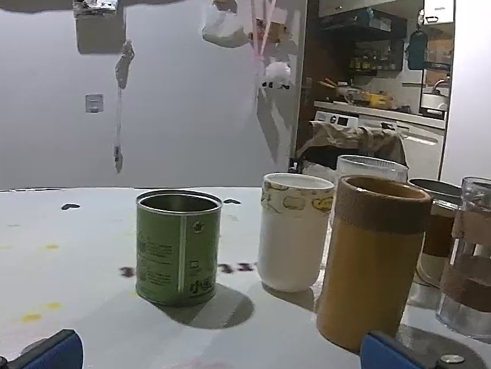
If this photo were flipped top-to-bottom, would the brown bamboo cup at pixel (372, 262) appear to the left or right of the white cup at pixel (294, 230)?
A: right B: left
A
Was the camera aimed too far right to have the brown bamboo cup at pixel (372, 262) centred?
A: no B: yes
A
